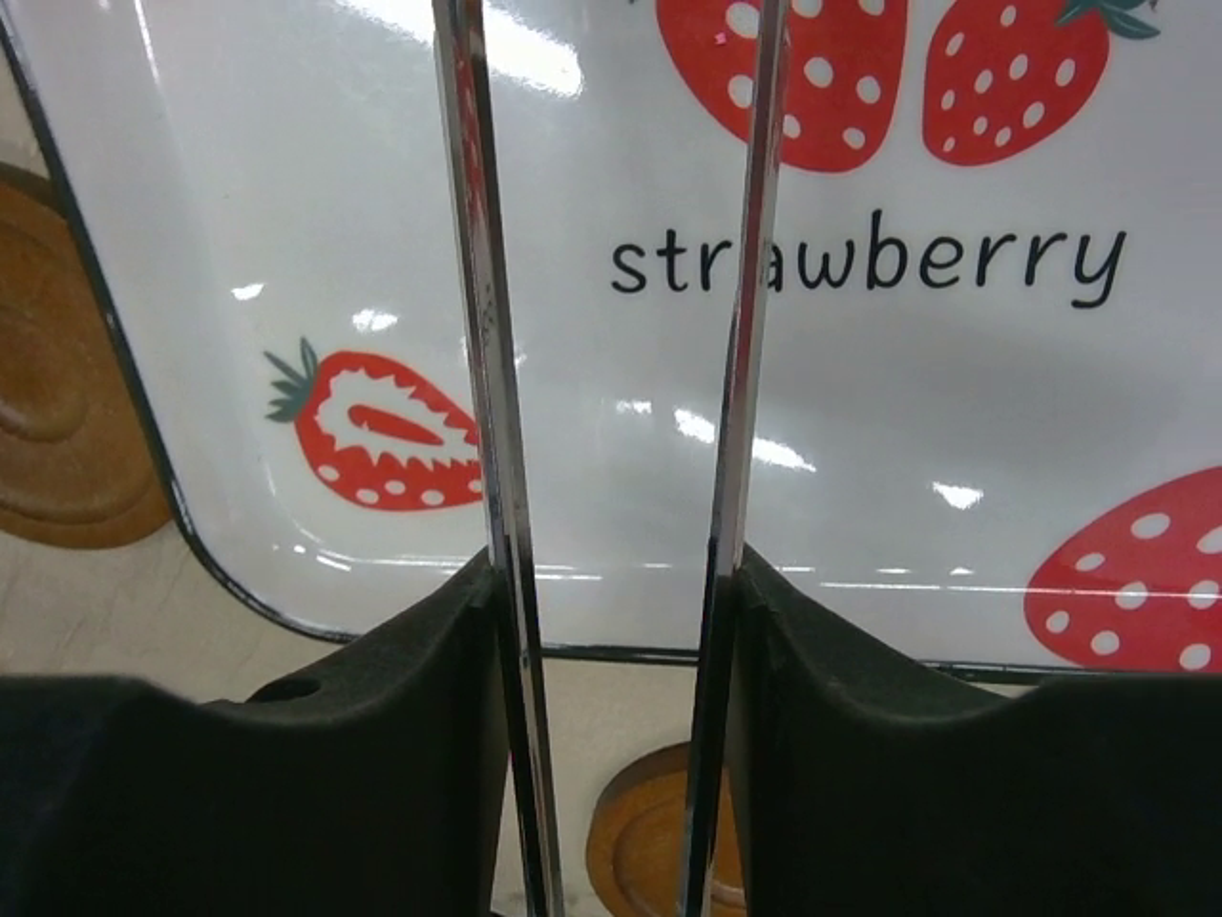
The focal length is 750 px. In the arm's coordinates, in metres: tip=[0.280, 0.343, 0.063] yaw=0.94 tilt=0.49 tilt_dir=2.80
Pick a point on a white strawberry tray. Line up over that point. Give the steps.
White strawberry tray: pixel (995, 367)
Spot straight below the gripper: (647, 457)
Gap right in the image ≈ 0.080 m
Gap up in the image ≈ 0.026 m
Image right, in the arm's axes = (cos(yaw), sin(yaw)) = (cos(0.94), sin(0.94)) = (0.590, 0.808)
Image up, in the arm's axes = (-sin(yaw), cos(yaw)) = (-0.808, 0.590)
Move = gap right × image right + gap up × image up = 0.080 × (0.590, 0.808) + 0.026 × (-0.808, 0.590) = (0.026, 0.080) m
Goal = tip + move = (0.280, 0.343) + (0.026, 0.080) = (0.306, 0.423) m
Distance to move = √(0.026² + 0.080²) = 0.084 m
Lined up before the move (within 0.02 m)? 0.084 ≥ 0.02, so no
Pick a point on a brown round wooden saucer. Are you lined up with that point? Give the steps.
Brown round wooden saucer: pixel (634, 841)
Spot straight below the gripper: (647, 457)
Gap right in the image ≈ -0.004 m
Gap up in the image ≈ -0.142 m
Image right, in the arm's axes = (cos(yaw), sin(yaw)) = (cos(0.94), sin(0.94)) = (0.590, 0.808)
Image up, in the arm's axes = (-sin(yaw), cos(yaw)) = (-0.808, 0.590)
Move = gap right × image right + gap up × image up = -0.004 × (0.590, 0.808) + (-0.142) × (-0.808, 0.590) = (0.112, -0.087) m
Goal = tip + move = (0.280, 0.343) + (0.112, -0.087) = (0.392, 0.256) m
Distance to move = √(0.112² + (-0.087)²) = 0.142 m
Lined up (within 0.02 m)? 0.142 ≥ 0.02, so no
